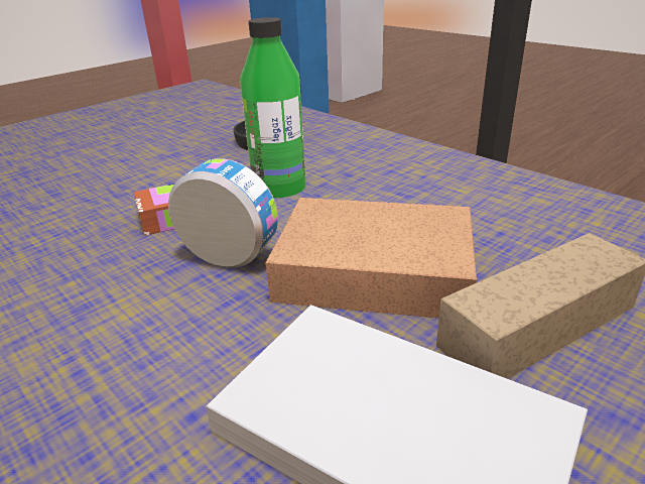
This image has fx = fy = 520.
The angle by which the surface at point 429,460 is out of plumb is 90 deg.
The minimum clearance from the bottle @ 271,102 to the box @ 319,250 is 78 mm.
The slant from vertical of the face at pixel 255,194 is 36 deg.
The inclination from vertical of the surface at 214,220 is 0 deg.
